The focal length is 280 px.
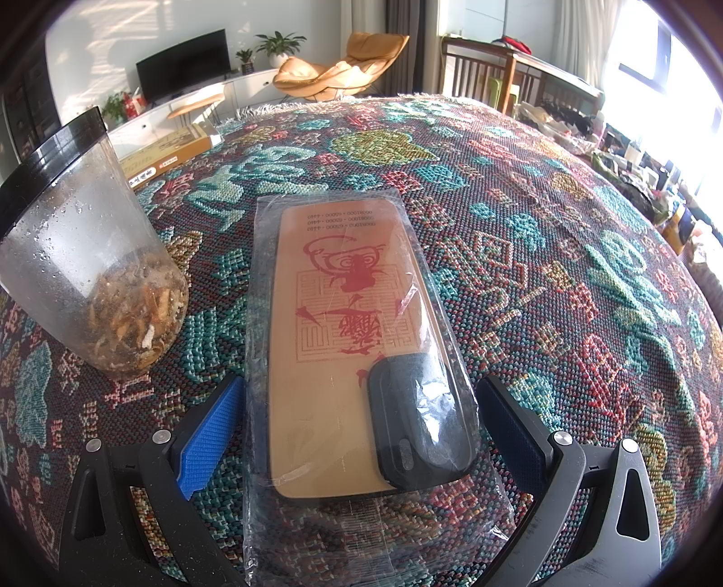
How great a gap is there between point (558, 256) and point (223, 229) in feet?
0.770

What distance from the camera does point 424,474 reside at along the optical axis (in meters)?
0.076

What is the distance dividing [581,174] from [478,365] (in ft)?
1.081

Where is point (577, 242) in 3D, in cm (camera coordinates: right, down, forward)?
(17.2, -4.5, 16.8)

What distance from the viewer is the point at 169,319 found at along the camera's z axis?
0.386ft

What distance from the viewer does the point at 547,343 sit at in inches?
4.77

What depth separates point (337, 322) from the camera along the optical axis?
0.107 m

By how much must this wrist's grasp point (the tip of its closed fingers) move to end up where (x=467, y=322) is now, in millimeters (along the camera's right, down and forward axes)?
(53, -25, 1)

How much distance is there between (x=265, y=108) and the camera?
0.364 metres

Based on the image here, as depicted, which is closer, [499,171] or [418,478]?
[418,478]

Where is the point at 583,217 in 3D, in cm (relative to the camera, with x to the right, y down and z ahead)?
(20.9, -7.6, 18.9)

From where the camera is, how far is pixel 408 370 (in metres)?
0.095

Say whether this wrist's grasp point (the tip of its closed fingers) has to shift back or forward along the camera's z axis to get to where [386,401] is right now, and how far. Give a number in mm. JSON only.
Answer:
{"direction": "back", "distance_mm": 41}

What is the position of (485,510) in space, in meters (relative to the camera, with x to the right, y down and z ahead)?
(0.046, 0.076, 0.072)

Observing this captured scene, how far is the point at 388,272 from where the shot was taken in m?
0.122

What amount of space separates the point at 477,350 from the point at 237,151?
298mm

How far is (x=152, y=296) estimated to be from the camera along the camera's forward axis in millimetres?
109

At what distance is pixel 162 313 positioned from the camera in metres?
0.115

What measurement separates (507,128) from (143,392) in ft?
1.652

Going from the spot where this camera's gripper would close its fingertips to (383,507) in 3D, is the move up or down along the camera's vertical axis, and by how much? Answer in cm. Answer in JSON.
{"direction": "down", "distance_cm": 3.3}

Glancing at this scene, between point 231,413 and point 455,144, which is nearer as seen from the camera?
point 231,413

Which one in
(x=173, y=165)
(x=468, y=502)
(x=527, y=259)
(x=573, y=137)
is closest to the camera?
(x=468, y=502)

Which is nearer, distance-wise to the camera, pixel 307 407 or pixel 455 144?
pixel 307 407

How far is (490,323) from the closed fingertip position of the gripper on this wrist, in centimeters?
7.0

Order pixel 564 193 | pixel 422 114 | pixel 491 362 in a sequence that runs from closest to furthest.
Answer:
pixel 491 362, pixel 564 193, pixel 422 114

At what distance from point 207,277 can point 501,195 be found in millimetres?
225

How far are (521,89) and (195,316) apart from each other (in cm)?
232.6
